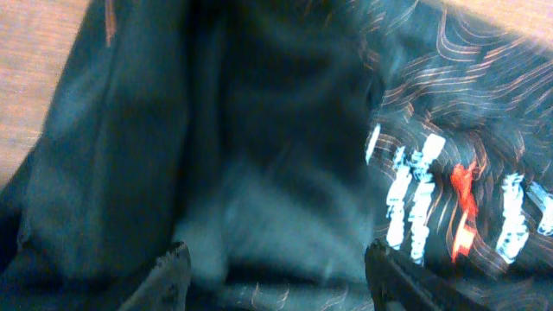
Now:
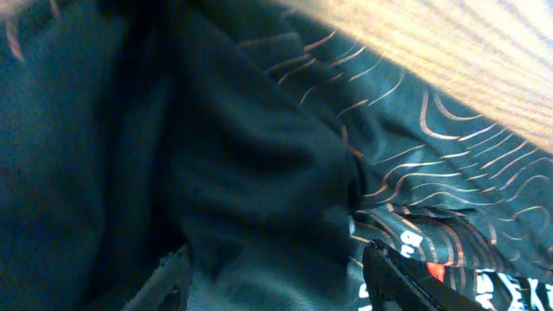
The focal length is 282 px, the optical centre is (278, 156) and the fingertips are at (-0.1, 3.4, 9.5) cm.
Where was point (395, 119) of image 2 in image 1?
[414, 36]
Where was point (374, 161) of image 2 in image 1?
[393, 69]
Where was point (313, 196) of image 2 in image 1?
[336, 94]
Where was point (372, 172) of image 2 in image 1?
[391, 78]
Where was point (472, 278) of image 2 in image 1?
[499, 186]
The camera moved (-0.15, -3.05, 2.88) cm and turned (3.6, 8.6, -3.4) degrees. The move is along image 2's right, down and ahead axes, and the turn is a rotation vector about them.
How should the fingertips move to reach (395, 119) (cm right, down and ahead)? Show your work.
Same point in image 1: (414, 36)
Lens distortion: small
With the camera's turn undone = (414, 36) rotated by (-3.6, -8.6, 3.4) degrees = (368, 69)
Parallax in y = 69 - 119 = -50 px
Pixels from centre = 69 - 156 = -87 px
Depth = (focal length * move down - pixels from centre * move ahead) / parallax = (282 * (-3.05) - (-87) * 2.88) / (-50) = (-860.1 - (-250.56)) / (-50) = -609.54 / (-50) = 12.2 cm
Right of the camera = (x - centre x) * depth / focal length = (395 - 278) * 12.2 / 282 = 5.1 cm
Down from the camera = (y - centre y) * depth / focal length = (119 - 156) * 12.2 / 282 = -1.6 cm
Offset = (right, down, depth) - fingertips = (5.1, -1.6, 12.2) - (-0.1, 3.4, 9.5) = (5.2, -5.0, 2.7) cm
Would the fingertips close on that exact spot? no
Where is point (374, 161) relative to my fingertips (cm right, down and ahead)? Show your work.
Same point in image 1: (393, 69)
Lens distortion: small
With the camera's turn undone = (393, 69) rotated by (-3.6, -8.6, 3.4) degrees = (349, 97)
Parallax in y = 97 - 161 = -64 px
Pixels from centre = 97 - 156 = -59 px
Depth = (focal length * move down - pixels from centre * move ahead) / parallax = (282 * (-3.05) - (-59) * 2.88) / (-64) = (-860.1 - (-169.92)) / (-64) = -690.18 / (-64) = 10.8 cm
Right of the camera = (x - centre x) * depth / focal length = (374 - 278) * 10.8 / 282 = 3.7 cm
Down from the camera = (y - centre y) * depth / focal length = (161 - 156) * 10.8 / 282 = 0.2 cm
Offset = (right, down, depth) - fingertips = (3.7, 0.2, 10.8) - (-0.1, 3.4, 9.5) = (3.8, -3.2, 1.3) cm
Would the fingertips close on that exact spot? no
